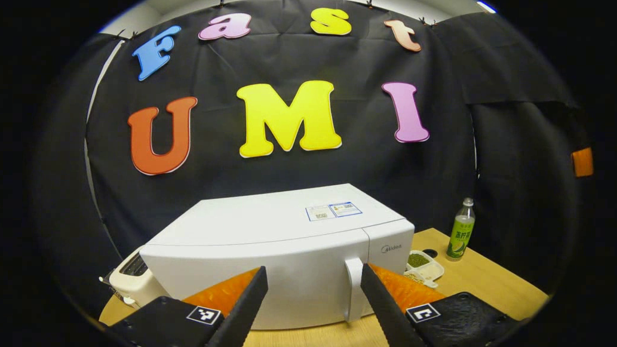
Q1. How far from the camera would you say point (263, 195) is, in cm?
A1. Approx. 44.1 cm

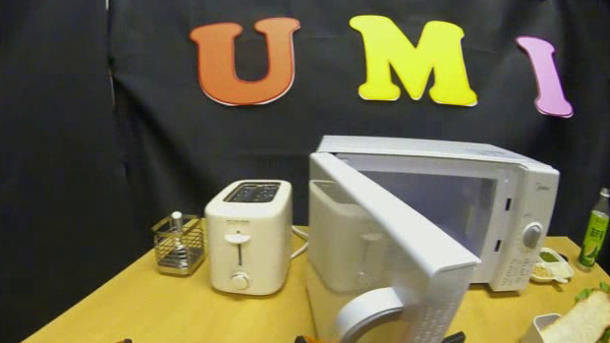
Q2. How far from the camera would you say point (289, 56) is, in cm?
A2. Approx. 79.0 cm

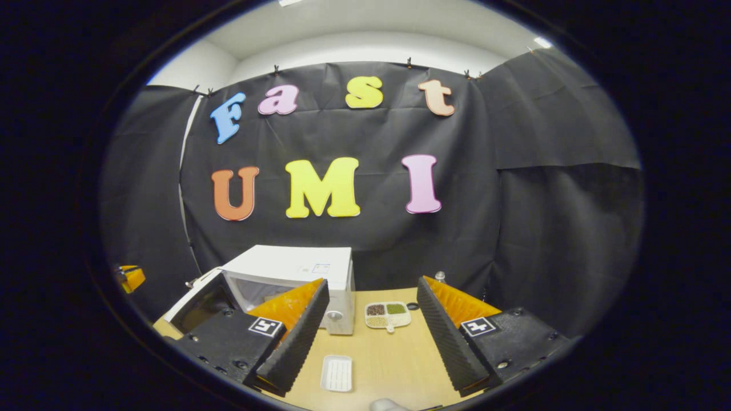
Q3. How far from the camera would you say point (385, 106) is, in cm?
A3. Approx. 81.9 cm

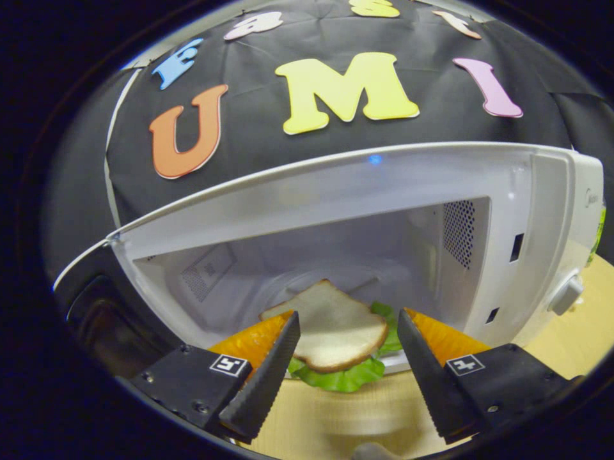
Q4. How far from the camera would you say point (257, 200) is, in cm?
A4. Approx. 9.6 cm

